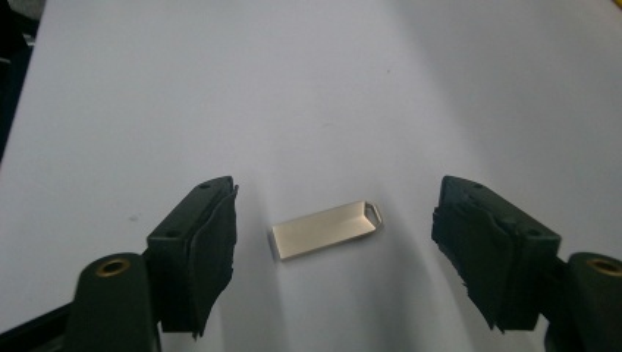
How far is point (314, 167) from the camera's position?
0.130 meters

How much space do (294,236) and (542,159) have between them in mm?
114

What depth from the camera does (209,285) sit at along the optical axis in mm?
69

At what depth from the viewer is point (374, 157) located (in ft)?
0.439

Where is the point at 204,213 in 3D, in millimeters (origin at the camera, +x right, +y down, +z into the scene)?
(-23, 8, 70)

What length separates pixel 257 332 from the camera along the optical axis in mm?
101

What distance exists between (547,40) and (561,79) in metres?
0.030

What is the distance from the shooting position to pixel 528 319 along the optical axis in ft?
0.221

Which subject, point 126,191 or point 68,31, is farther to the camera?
point 68,31

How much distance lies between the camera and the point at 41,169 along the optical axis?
121 mm

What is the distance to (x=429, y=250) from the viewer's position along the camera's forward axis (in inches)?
4.60

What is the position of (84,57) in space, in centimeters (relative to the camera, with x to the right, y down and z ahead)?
(-10.6, -5.5, 14.8)

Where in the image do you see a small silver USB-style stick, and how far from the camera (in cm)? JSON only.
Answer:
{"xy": [327, 229], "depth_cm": 11.7}

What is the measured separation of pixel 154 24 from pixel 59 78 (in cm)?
5.1

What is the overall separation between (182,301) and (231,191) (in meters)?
0.033

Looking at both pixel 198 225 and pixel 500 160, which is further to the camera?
pixel 500 160

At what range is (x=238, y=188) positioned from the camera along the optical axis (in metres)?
0.122
